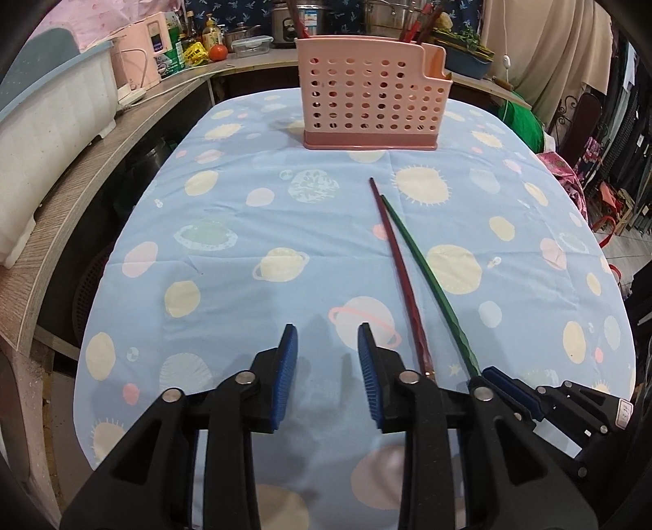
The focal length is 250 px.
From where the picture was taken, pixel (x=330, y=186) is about 253 millimetres away.
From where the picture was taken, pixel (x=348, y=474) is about 116 millimetres away.
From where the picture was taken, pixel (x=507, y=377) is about 126 millimetres away.
